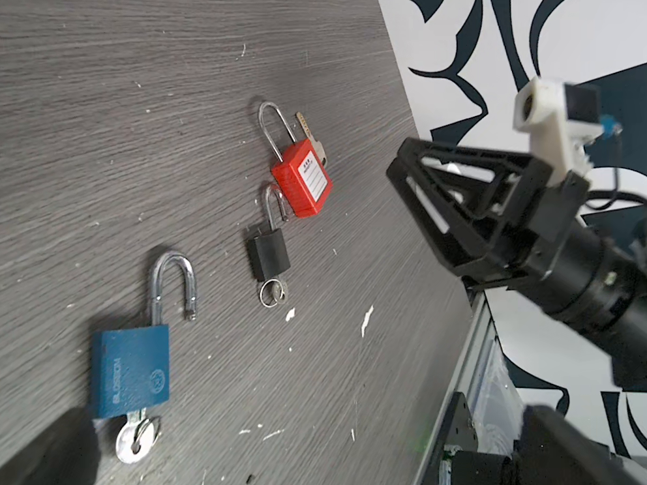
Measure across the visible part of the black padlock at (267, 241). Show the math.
True size ≈ 6.6 cm
Edges: (266, 184), (269, 279)
Size in the image = √((269 - 266)² + (279 - 184)²) = 95 px
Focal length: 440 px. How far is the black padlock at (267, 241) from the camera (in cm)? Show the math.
Depth = focal length · true size / size in the image = 440 · 6.6 / 95 = 30.6 cm
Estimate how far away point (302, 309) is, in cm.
33.4
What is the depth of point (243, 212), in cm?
30.3
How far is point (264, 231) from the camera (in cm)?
31.8
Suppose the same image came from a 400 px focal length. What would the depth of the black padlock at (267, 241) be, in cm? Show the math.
Depth = focal length · true size / size in the image = 400 · 6.6 / 95 = 27.8 cm
